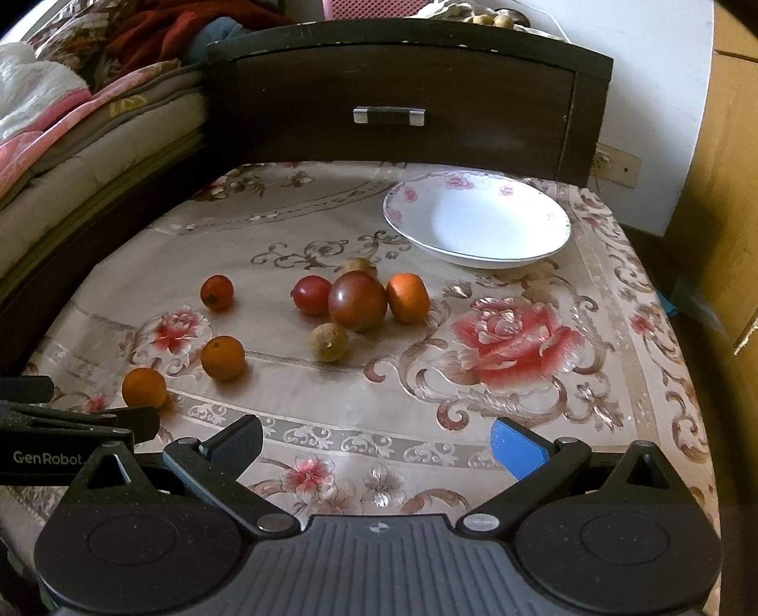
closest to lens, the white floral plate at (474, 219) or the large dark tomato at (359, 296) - The large dark tomato
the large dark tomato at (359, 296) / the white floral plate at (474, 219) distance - 7.5 inches
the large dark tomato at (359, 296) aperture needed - 1.6 inches
